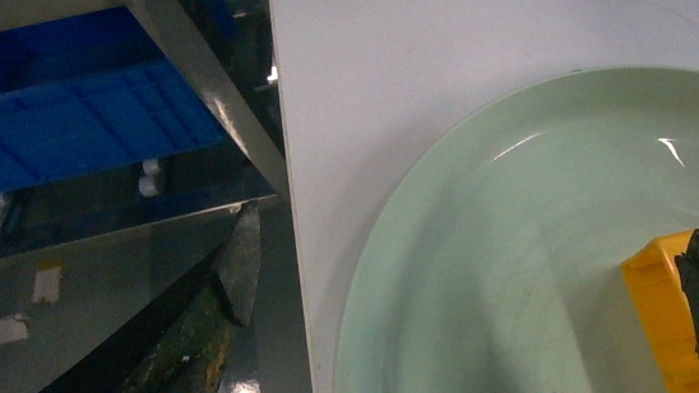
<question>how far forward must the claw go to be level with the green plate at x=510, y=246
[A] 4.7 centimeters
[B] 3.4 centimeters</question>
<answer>[A]</answer>
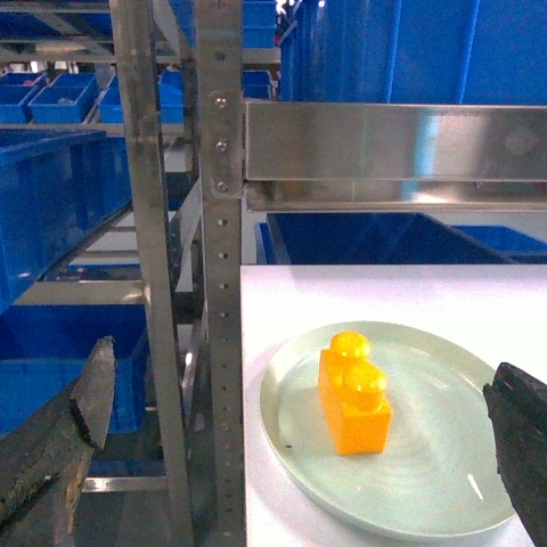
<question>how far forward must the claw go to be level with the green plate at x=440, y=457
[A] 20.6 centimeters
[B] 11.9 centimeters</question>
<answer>[B]</answer>
